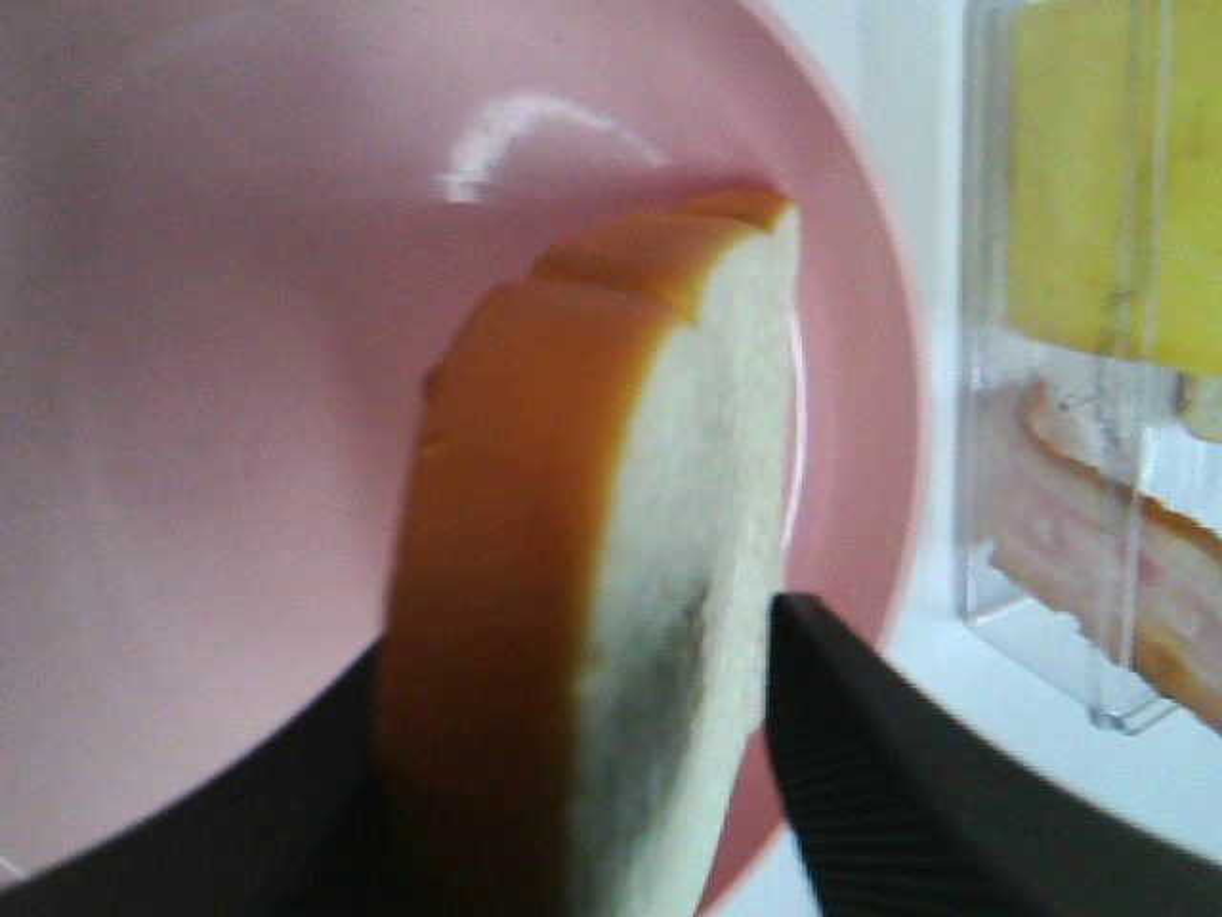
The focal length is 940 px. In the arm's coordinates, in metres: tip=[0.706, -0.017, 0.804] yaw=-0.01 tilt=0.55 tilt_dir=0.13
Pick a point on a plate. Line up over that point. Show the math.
Plate: at (264, 201)
Where the gripper would land: (413, 496)
Error right in the picture ≈ -0.022 m
Error up in the picture ≈ 0.054 m
Picture right, in the arm's axes = (cos(yaw), sin(yaw)) = (cos(-0.01), sin(-0.01)) = (1.000, -0.010)
Picture up, in the arm's axes = (-sin(yaw), cos(yaw)) = (0.010, 1.000)
Move = error right * picture right + error up * picture up = -0.022 * (1.000, -0.010) + 0.054 * (0.010, 1.000) = (-0.021, 0.054) m
Goal = tip + move = (0.706, -0.017) + (-0.021, 0.054) = (0.685, 0.037) m
Distance to move = sqrt((-0.021)^2 + 0.054^2) = 0.058 m
Already lined up (within 0.02 m)? 0.058 >= 0.02, so no
